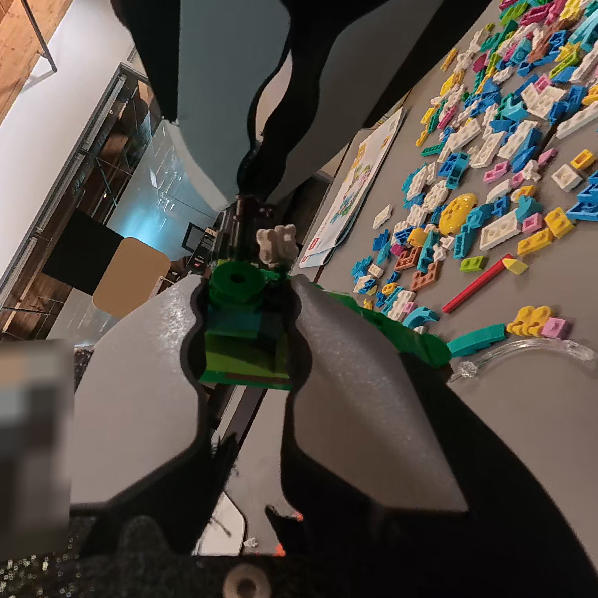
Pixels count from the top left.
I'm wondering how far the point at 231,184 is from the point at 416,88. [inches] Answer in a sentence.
Measured in 3D, the distance from the point at 416,88 to the point at 231,184 is 19.9 in.
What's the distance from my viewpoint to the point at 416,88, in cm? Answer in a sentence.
The point at 416,88 sits 55.5 cm from the camera.
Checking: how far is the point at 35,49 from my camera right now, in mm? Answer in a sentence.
The point at 35,49 sits 3463 mm from the camera.
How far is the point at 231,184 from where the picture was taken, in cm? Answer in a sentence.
The estimated depth of the point at 231,184 from the camera is 13.8 cm.
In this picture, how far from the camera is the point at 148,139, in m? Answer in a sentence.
The camera is separated from the point at 148,139 by 3.917 m.
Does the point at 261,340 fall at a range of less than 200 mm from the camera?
Yes
